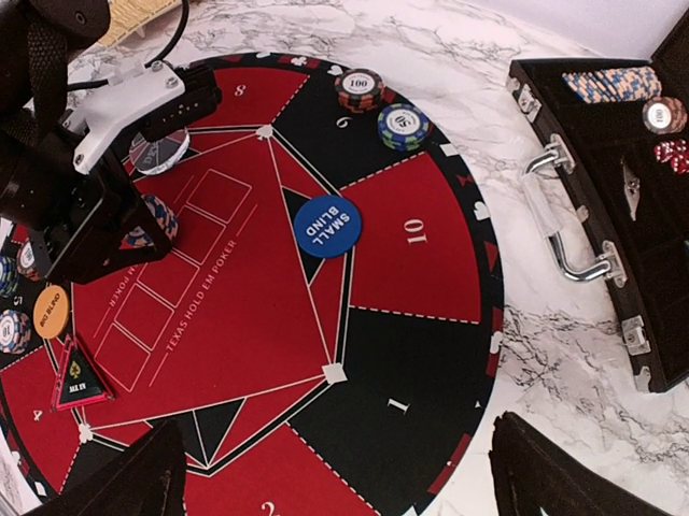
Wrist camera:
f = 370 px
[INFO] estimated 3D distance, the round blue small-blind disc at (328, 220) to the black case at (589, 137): 234 millimetres
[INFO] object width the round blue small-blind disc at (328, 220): 48 millimetres
